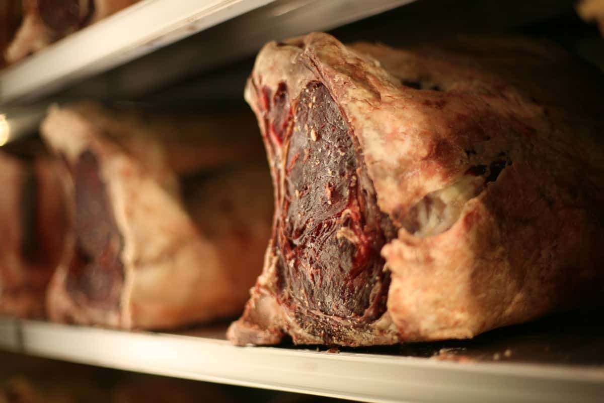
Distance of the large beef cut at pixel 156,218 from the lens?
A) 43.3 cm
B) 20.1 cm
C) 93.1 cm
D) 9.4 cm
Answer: C)
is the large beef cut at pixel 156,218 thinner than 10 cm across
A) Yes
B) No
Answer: B)
